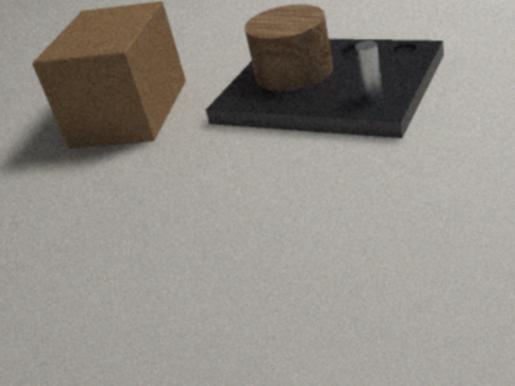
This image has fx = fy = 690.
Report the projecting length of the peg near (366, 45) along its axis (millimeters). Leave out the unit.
30
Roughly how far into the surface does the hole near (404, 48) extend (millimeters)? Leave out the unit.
3
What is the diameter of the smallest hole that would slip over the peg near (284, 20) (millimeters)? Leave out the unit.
47
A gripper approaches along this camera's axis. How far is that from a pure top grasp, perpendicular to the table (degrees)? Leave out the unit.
55
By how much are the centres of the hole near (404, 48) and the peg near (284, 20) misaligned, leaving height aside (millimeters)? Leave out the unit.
68
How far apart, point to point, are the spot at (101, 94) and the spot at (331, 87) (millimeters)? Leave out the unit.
128
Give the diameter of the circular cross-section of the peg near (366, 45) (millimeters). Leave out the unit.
11
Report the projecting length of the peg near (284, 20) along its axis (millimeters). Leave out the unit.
33
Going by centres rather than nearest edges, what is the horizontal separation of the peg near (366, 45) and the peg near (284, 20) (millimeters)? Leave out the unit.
62
